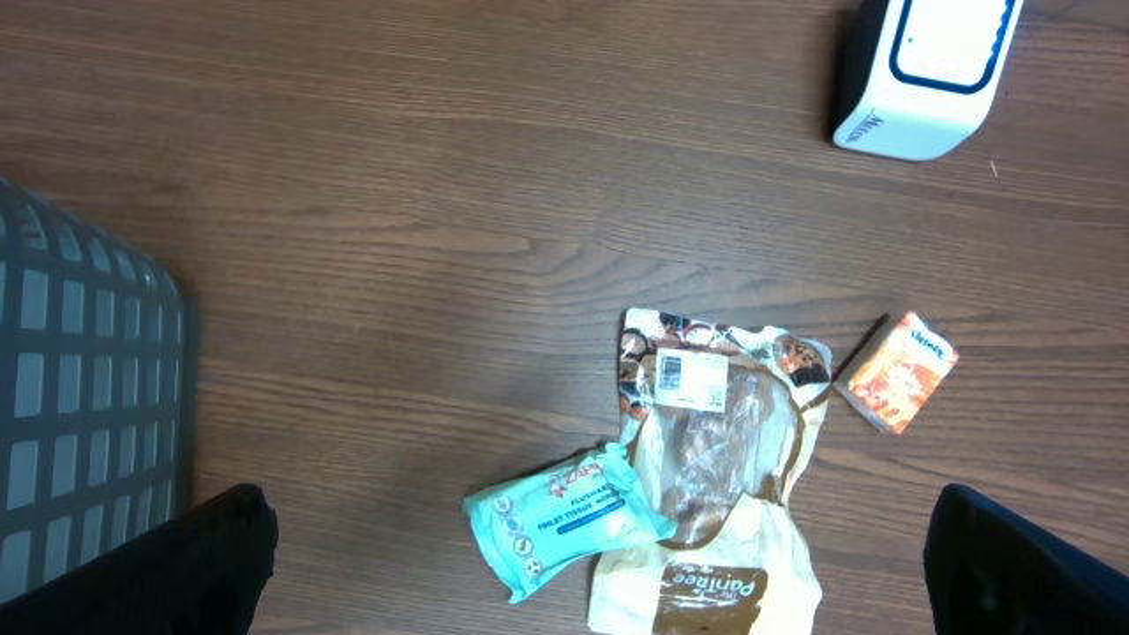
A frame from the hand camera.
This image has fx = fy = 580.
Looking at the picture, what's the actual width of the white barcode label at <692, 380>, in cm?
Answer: 4.8 cm
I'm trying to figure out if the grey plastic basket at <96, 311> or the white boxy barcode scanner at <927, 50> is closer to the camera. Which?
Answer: the grey plastic basket
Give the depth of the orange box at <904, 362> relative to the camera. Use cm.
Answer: 40.3 cm
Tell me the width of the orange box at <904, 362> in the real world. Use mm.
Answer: 54 mm
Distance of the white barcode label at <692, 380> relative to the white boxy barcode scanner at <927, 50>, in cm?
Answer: 27.2 cm
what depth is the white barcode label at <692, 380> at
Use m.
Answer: 0.398 m
